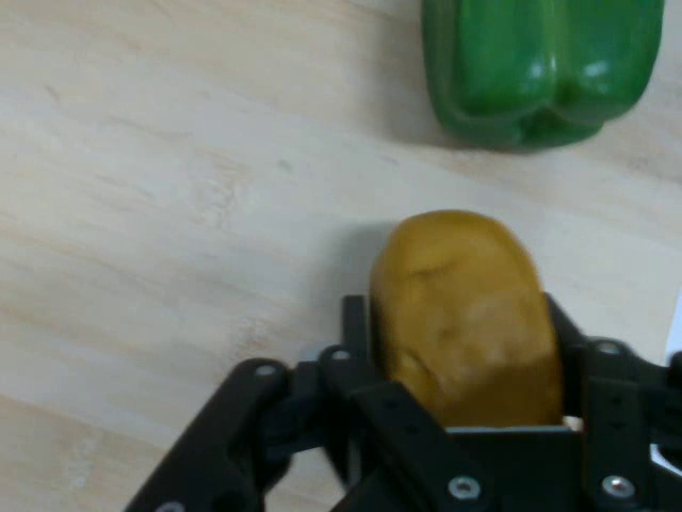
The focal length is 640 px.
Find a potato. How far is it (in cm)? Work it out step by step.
Location: (466, 316)
Opposite edges: (374, 328), (549, 312)
Size in the image = √((549 - 374)² + (328 - 312)²) = 176 px
True size ≈ 4.5 cm
Depth = focal length · true size / size in the image = 640 · 4.5 / 176 = 16.4 cm
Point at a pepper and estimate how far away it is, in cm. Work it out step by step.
Location: (544, 64)
Opposite edges: (426, 75), (650, 75)
Size in the image = 650 - 426 = 224 px
True size ≈ 6.7 cm
Depth = focal length · true size / size in the image = 640 · 6.7 / 224 = 19.1 cm
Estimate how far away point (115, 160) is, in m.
0.21
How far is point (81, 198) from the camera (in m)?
0.21
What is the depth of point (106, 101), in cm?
21.7
